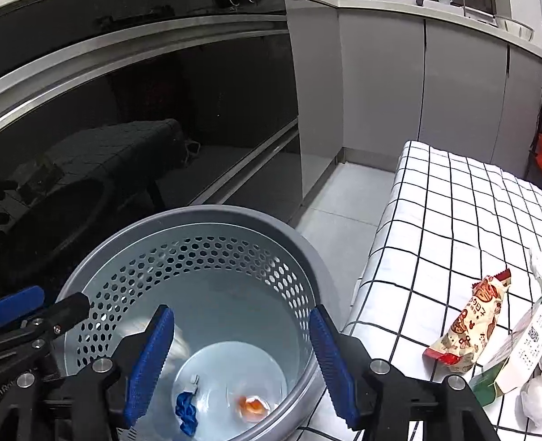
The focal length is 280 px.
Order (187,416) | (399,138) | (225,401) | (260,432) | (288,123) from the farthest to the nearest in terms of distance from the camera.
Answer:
1. (399,138)
2. (288,123)
3. (225,401)
4. (187,416)
5. (260,432)

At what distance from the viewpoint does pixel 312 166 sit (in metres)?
0.96

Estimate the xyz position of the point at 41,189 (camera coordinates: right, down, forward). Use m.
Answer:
(-0.248, -0.042, 0.223)

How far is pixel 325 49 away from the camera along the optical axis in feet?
2.74

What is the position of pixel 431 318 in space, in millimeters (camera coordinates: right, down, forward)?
(141, 79, 197)

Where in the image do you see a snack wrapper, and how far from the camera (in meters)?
(472, 323), 0.159 meters

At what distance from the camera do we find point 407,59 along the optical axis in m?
0.87

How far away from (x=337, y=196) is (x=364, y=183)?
0.17 metres

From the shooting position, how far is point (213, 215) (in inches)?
12.03

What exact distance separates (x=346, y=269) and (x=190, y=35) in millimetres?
728

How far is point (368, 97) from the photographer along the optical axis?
1061mm

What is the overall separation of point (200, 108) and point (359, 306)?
372 millimetres

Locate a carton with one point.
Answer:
(522, 347)

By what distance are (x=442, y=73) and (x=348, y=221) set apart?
737mm

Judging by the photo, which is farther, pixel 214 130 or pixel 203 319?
pixel 214 130

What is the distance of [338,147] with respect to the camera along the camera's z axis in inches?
47.68

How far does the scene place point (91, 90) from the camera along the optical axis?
0.794 feet

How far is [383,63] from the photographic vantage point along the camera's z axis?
931 millimetres

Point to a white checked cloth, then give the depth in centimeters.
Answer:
(455,211), 30.7 centimeters

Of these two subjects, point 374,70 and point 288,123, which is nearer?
point 288,123
